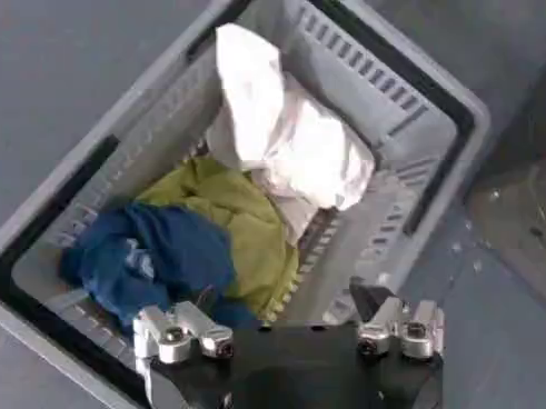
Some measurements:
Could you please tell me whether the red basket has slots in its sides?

Yes, but the basket is grey.

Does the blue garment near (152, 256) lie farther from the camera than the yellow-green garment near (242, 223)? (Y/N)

N

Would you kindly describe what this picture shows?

A robot gripper is positioned over a grey slotted plastic basket holding crumpled white, yellow-green and blue fabric items.

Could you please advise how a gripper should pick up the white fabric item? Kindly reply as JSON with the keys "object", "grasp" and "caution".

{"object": "white fabric item", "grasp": "pinch a raised fold and lift slowly upward", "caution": "avoid catching the basket or the neighbouring fabric"}

